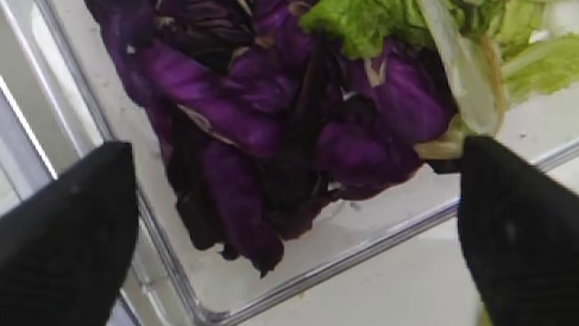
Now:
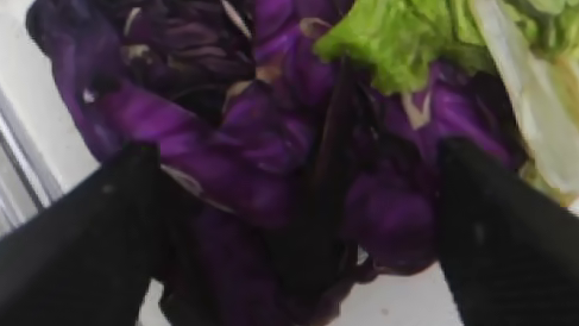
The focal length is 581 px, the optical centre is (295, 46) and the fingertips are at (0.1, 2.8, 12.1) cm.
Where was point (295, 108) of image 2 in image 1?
[283, 68]
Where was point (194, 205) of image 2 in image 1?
[203, 140]
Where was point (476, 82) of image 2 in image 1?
[420, 56]
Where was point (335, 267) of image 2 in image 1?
[310, 191]
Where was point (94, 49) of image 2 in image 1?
[135, 16]
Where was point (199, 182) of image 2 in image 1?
[208, 120]
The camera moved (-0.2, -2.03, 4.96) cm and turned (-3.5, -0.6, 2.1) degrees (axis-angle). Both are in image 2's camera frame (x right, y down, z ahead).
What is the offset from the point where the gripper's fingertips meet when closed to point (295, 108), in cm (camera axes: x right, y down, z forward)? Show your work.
Same point in image 1: (283, 68)
Lens distortion: small
Without the rotation = (283, 68) rotated by (3.5, 0.6, -2.1) degrees = (289, 33)
Shift in y = 33 - 108 = -75 px
Pixels from centre = 33 - 46 = -13 px
Depth = (focal length × move down - pixels from centre × move ahead) / shift = (581 × (-2.03) - (-13) × 4.96) / (-75) = (-1179.43 - (-64.48)) / (-75) = -1114.95 / (-75) = 14.9 cm
Right of the camera = (x - centre x) × depth / focal length = (295 - 295) × 14.9 / 581 = 0.0 cm
Down from the camera = (y - centre y) × depth / focal length = (108 - 46) × 14.9 / 581 = 1.6 cm
From the fingertips = (right, down, depth) - fingertips = (0.0, 1.6, 14.9) - (0.1, 2.8, 12.1) = (-0.1, -1.2, 2.8) cm
Between the fingers? no
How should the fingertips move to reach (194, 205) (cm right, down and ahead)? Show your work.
Same point in image 1: (203, 140)
Lens distortion: small
Without the rotation = (203, 140) rotated by (3.5, 0.6, -2.1) degrees = (213, 107)
Shift in y = 107 - 205 = -98 px
Pixels from centre = 107 - 46 = 61 px
Depth = (focal length × move down - pixels from centre × move ahead) / shift = (581 × (-2.03) - 61 × 4.96) / (-98) = (-1179.43 - 302.56) / (-98) = -1481.99 / (-98) = 15.1 cm
Right of the camera = (x - centre x) × depth / focal length = (194 - 295) × 15.1 / 581 = -2.6 cm
Down from the camera = (y - centre y) × depth / focal length = (205 - 46) × 15.1 / 581 = 4.1 cm
From the fingertips = (right, down, depth) - fingertips = (-2.6, 4.1, 15.1) - (0.1, 2.8, 12.1) = (-2.7, 1.3, 3.0) cm
Between the fingers? no
